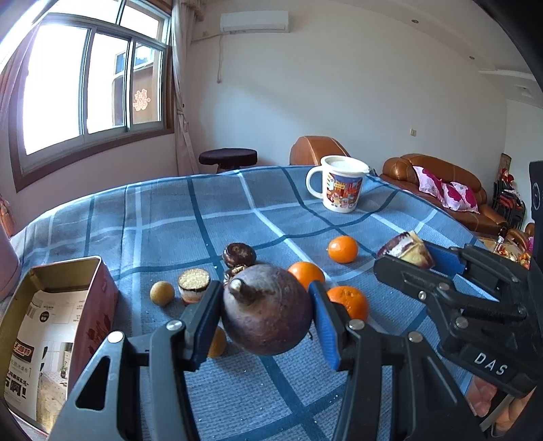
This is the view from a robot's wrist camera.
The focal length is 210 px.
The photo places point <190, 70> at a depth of 6ft.
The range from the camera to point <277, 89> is 6ft.
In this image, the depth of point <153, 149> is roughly 5ft.
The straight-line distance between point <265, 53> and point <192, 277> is 8ft.
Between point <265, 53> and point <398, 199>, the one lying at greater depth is point <265, 53>.
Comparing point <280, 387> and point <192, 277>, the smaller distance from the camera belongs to point <280, 387>.
